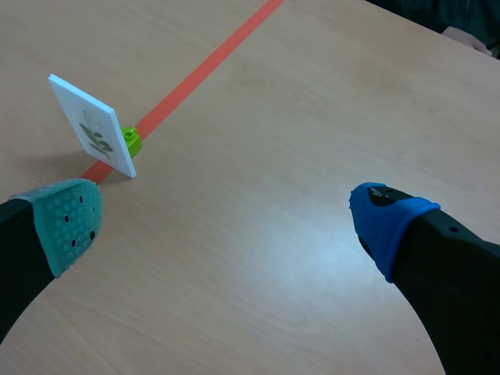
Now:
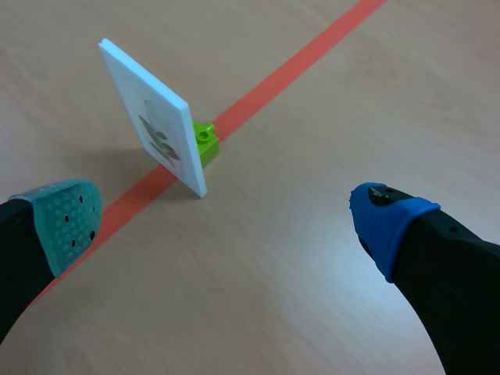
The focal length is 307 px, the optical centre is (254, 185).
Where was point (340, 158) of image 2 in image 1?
[229, 142]
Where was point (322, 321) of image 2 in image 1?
[225, 244]
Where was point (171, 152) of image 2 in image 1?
[106, 146]
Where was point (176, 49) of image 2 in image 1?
[98, 75]
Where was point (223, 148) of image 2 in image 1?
[144, 143]
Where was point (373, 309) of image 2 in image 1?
[257, 232]
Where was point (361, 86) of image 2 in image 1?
[240, 91]
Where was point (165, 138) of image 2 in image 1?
[100, 136]
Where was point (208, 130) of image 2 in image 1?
[132, 131]
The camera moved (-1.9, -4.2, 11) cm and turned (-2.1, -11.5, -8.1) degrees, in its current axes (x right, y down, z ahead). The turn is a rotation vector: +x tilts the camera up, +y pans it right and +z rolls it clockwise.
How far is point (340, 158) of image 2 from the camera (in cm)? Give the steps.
In image 1: (229, 142)
Lens distortion: small
Without the rotation = (229, 142) rotated by (2.1, 11.5, 8.1) degrees = (298, 131)
Parallax in x = 298 - 340 = -42 px
Pixels from centre = 298 - 254 = 44 px
Depth = (focal length * move right - pixels from centre * move ahead) / parallax = (307 * (-1.9) - 44 * 11) / (-42) = (-583.3 - 484) / (-42) = -1067.3 / (-42) = 25.4 cm
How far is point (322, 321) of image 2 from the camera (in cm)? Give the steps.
In image 1: (225, 244)
Lens distortion: small
Without the rotation = (225, 244) rotated by (2.1, 11.5, 8.1) degrees = (279, 232)
Parallax in y = 232 - 321 = -89 px
Pixels from centre = 232 - 185 = 47 px
Depth = (focal length * move down - pixels from centre * move ahead) / parallax = (307 * (-4.2) - 47 * 11) / (-89) = (-1289.4 - 517) / (-89) = -1806.4 / (-89) = 20.3 cm
